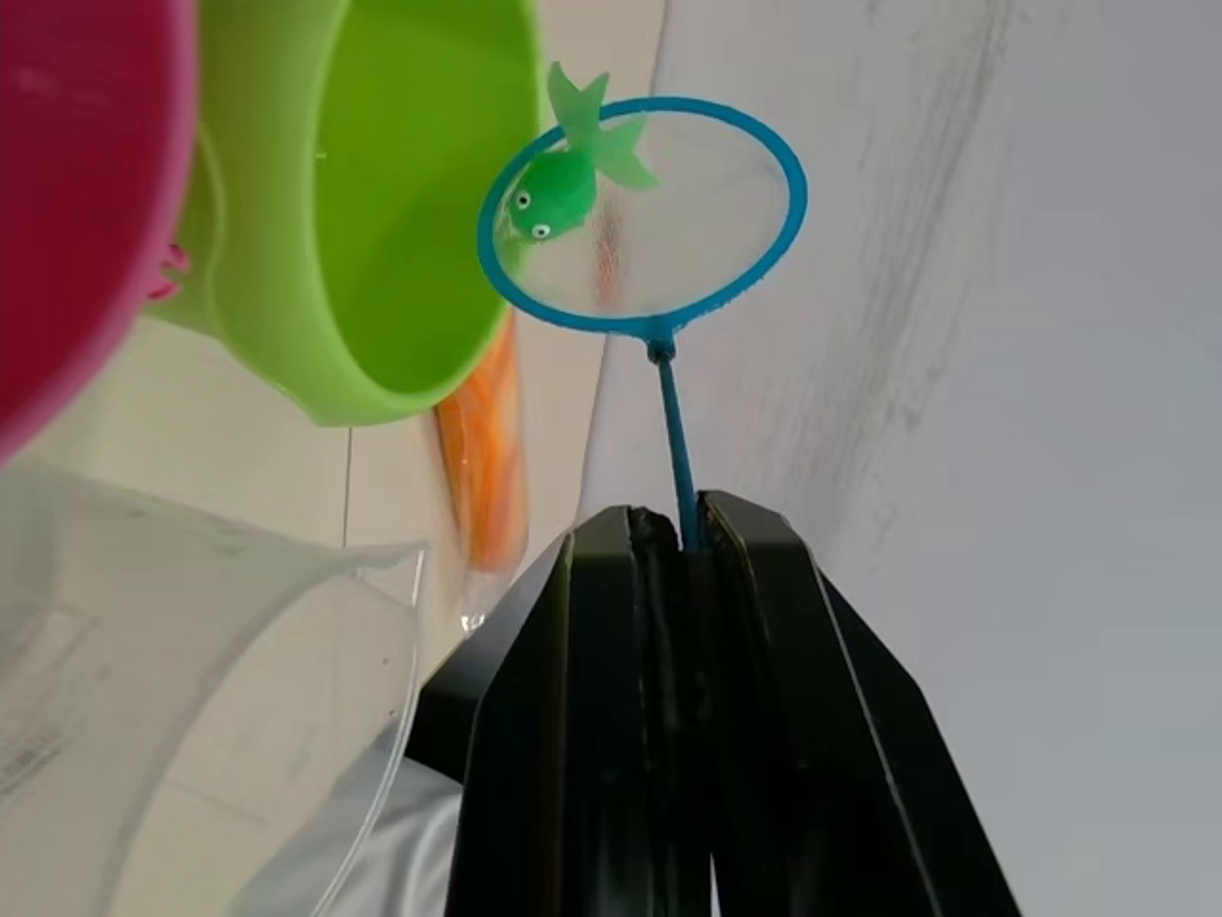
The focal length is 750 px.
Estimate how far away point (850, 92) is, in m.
0.620
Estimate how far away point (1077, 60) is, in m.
0.536
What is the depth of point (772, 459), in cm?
73.9
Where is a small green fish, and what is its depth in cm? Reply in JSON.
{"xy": [554, 195], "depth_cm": 18.6}
